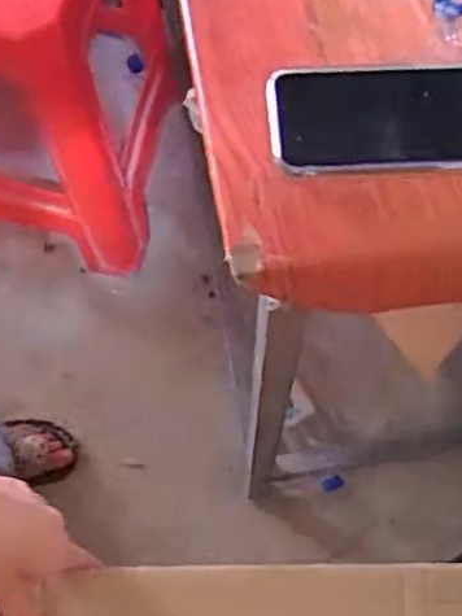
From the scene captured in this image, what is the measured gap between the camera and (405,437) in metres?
1.089

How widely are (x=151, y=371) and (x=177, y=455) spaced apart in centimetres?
14.4

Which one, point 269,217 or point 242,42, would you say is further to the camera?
point 242,42

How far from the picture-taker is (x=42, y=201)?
47.27 inches

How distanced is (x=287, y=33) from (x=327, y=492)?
77.6 cm

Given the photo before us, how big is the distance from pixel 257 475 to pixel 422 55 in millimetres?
739

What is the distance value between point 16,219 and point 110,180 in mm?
179

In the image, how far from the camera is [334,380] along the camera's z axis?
1.092 m

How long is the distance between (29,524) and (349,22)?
0.387 meters

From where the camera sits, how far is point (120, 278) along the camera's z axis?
129.4 centimetres

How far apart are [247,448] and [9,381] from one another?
0.431 meters

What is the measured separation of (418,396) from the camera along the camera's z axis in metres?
1.060

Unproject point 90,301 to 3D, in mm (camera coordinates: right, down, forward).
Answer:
(-229, -7, 1283)

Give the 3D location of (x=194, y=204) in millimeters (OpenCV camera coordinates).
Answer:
(-59, -165, 1295)

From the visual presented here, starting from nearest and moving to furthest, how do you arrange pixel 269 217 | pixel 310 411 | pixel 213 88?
pixel 269 217
pixel 213 88
pixel 310 411

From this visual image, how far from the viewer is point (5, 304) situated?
1310 mm

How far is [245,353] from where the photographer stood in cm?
119.9

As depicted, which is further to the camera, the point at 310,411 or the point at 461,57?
the point at 310,411

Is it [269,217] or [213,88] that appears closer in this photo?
[269,217]

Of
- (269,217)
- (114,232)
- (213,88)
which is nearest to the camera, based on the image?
(269,217)

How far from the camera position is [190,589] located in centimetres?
46.8

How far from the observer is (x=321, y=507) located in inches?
45.33

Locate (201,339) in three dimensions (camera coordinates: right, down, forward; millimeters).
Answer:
(-46, 52, 1230)
